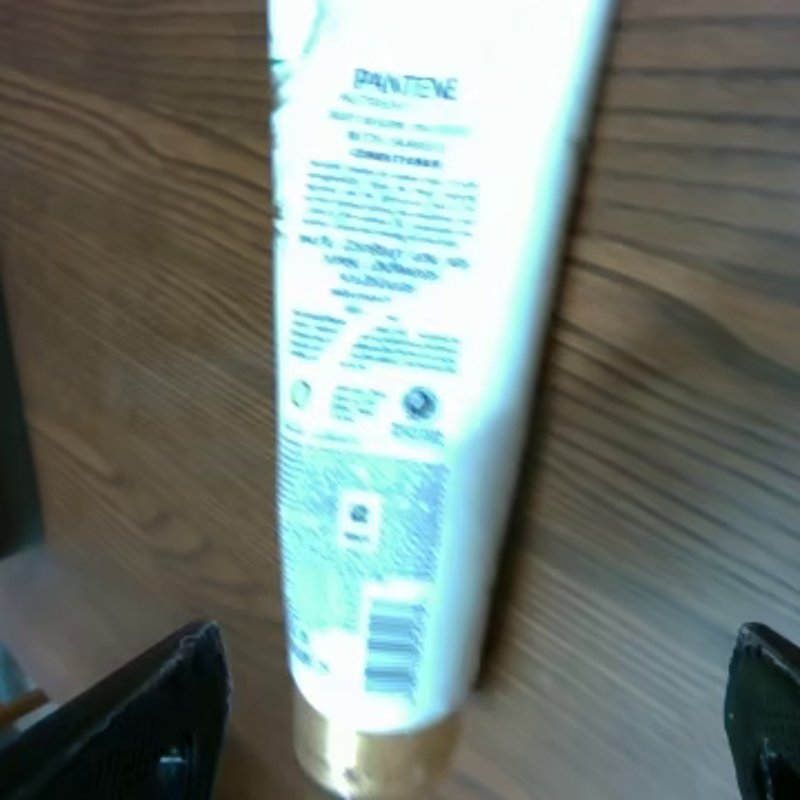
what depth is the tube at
Around 13.6cm.
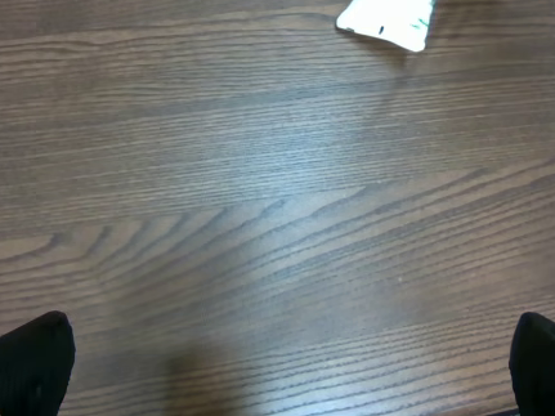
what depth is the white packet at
Around 35.9cm.
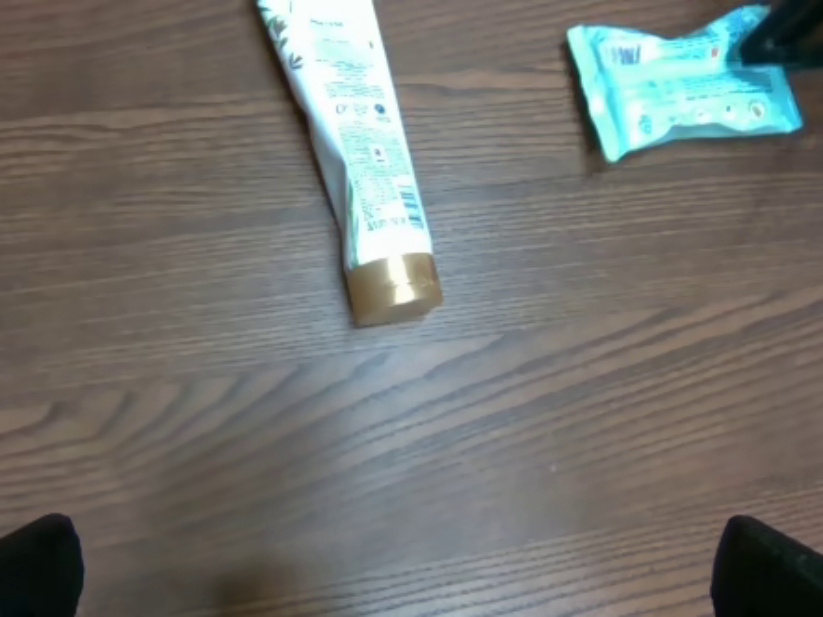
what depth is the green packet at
Around 35.7cm.
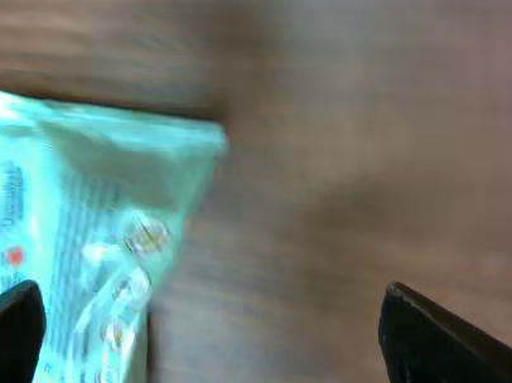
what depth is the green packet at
Around 12.0cm.
